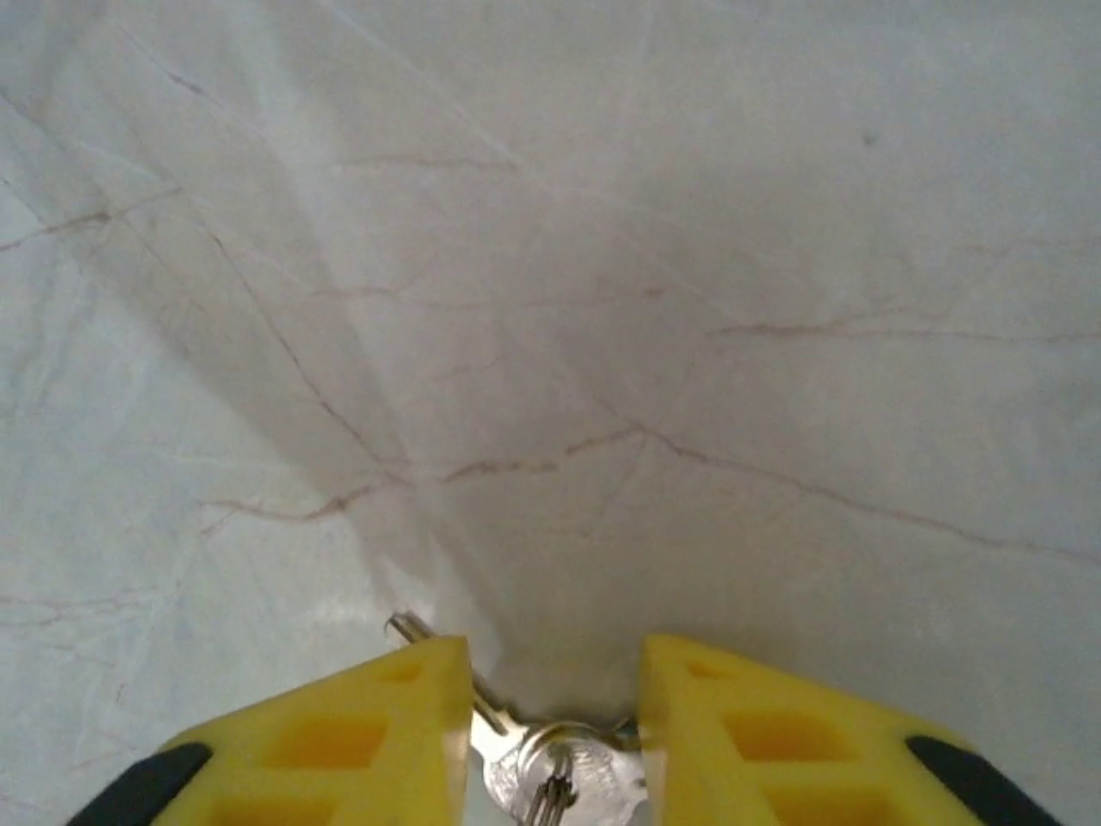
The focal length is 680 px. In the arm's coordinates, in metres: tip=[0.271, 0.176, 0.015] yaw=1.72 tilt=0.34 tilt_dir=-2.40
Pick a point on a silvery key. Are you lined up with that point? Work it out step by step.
Silvery key: pixel (559, 778)
Where the gripper would land: (559, 651)
Offset right in the picture ~ 0.000 m
Offset up in the picture ~ -0.019 m
Picture right, in the arm's axes = (cos(yaw), sin(yaw)) = (cos(1.72), sin(1.72)) = (-0.149, 0.989)
Picture up, in the arm's axes = (-sin(yaw), cos(yaw)) = (-0.989, -0.149)
Move = offset right * picture right + offset up * picture up = 0.000 * (-0.149, 0.989) + (-0.019) * (-0.989, -0.149) = (0.019, 0.003) m
Goal = tip + move = (0.271, 0.176) + (0.019, 0.003) = (0.290, 0.179) m
Length of the move = sqrt(0.019**2 + 0.003**2) = 0.019 m
Lined up (within 0.02 m)? 0.019 < 0.02, so yes
